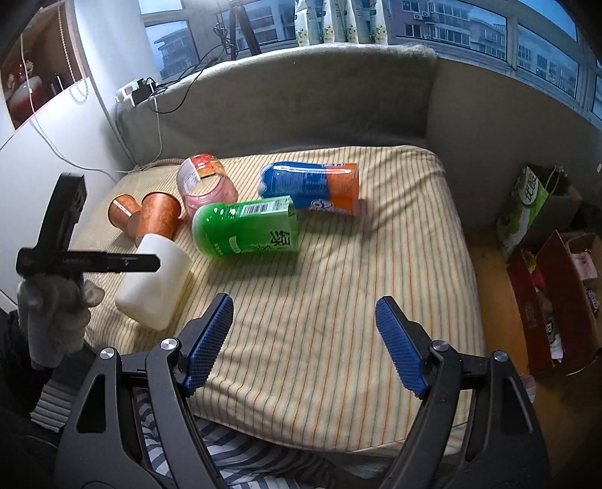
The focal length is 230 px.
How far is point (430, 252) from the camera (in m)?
0.232
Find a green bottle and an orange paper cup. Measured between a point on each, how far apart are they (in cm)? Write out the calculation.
Green bottle: at (264, 225), depth ≈ 23.8 cm
Orange paper cup: at (161, 209), depth ≈ 30.0 cm
Offset in the image plane ≈ 17.3 cm
Depth offset = 30.0 − 23.8 = 6.2 cm
Total distance = √(offset in the image plane² + depth offset²) = √(17.3² + 6.2²) = 18.4 cm
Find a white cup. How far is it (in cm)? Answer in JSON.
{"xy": [147, 298], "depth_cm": 19.7}
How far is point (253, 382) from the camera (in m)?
0.180
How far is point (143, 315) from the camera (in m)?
0.193
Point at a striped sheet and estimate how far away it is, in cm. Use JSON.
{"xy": [304, 374], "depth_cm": 18.0}
